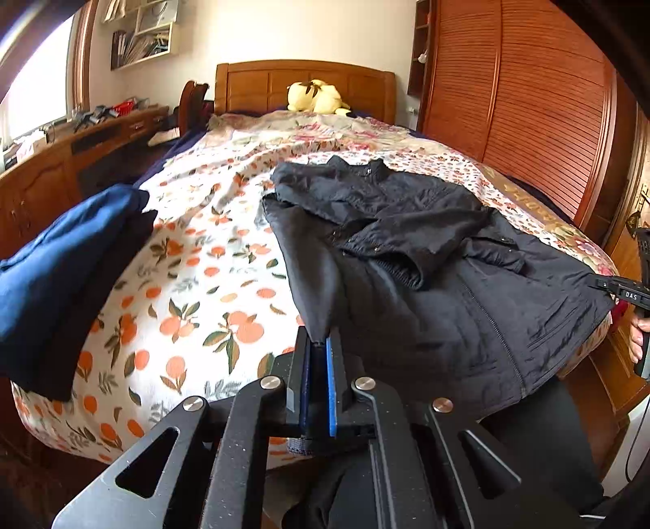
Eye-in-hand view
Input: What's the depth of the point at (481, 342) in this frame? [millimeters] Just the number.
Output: 189
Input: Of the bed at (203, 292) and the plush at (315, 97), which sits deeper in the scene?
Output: plush
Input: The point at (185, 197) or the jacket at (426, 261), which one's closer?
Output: jacket at (426, 261)
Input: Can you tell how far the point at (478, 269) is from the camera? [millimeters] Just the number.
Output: 283
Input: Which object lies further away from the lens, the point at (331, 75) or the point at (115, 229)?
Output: point at (331, 75)
